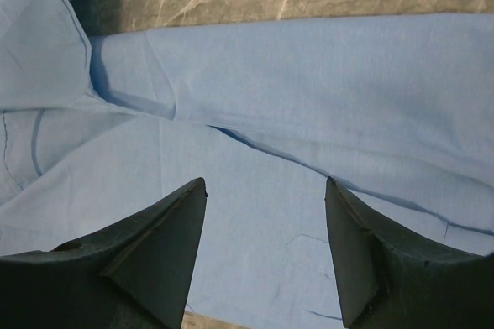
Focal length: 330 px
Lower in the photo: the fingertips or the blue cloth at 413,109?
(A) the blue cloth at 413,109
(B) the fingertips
(B) the fingertips

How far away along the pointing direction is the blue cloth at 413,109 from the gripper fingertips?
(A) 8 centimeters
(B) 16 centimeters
(A) 8 centimeters

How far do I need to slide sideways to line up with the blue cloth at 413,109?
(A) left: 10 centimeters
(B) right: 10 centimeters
(B) right: 10 centimeters

